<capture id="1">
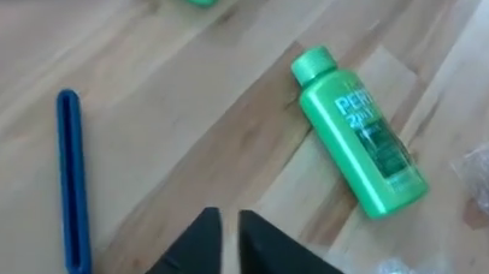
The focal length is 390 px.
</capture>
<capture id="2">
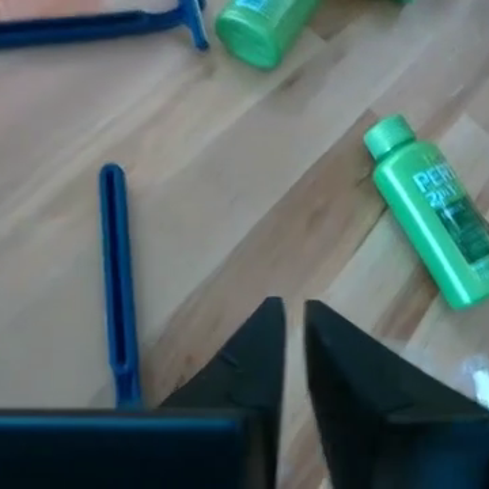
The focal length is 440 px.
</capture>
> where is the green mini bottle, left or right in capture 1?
right
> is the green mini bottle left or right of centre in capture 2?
right
